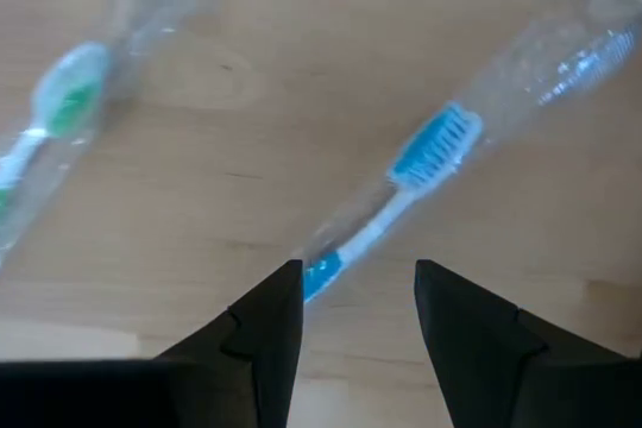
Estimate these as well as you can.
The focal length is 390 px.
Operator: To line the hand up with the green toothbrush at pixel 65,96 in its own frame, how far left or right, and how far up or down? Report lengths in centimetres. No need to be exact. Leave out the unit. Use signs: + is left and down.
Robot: (9, -5)
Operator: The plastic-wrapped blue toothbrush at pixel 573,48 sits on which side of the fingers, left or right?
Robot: right
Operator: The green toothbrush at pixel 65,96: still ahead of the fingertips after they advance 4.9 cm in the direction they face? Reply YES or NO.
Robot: NO
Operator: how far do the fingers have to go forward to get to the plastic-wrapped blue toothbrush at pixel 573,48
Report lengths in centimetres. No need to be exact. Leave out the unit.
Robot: 3
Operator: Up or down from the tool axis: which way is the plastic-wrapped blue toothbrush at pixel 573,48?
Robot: up
